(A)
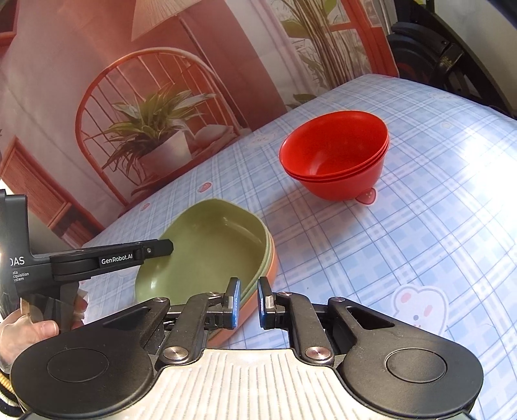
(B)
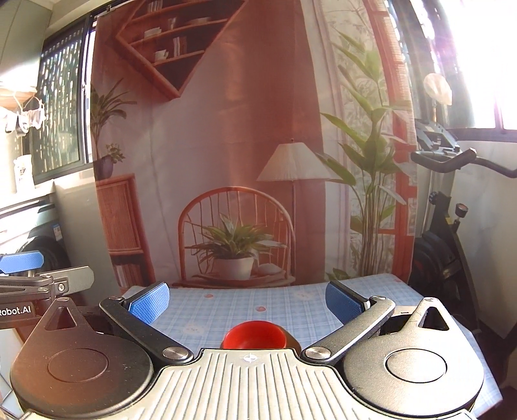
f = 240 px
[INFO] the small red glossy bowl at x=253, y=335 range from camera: 46 centimeters
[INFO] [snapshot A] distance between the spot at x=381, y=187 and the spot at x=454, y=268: 12 centimeters
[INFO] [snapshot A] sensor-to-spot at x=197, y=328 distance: 7 centimeters
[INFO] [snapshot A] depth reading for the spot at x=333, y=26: 42 centimeters
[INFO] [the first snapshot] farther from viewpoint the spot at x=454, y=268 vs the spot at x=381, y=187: the spot at x=381, y=187
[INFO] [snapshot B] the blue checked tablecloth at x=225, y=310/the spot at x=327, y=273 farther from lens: the spot at x=327, y=273
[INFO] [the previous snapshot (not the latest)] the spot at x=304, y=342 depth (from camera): 6 centimeters
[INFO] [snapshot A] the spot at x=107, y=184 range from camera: 60 centimeters
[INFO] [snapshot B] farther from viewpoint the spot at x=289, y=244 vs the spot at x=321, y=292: the spot at x=289, y=244
